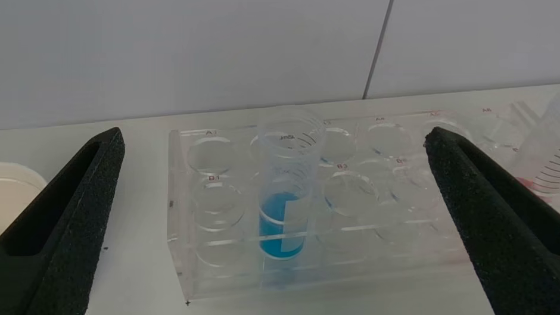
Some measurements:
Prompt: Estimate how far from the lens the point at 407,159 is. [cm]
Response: 24.9 centimetres

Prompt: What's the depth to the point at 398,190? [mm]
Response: 239 millimetres

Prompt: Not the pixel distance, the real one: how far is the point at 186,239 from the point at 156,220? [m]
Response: 0.111 metres

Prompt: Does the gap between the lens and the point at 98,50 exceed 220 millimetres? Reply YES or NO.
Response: YES

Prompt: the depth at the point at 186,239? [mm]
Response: 198 millimetres

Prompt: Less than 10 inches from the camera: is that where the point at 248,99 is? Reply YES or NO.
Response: NO

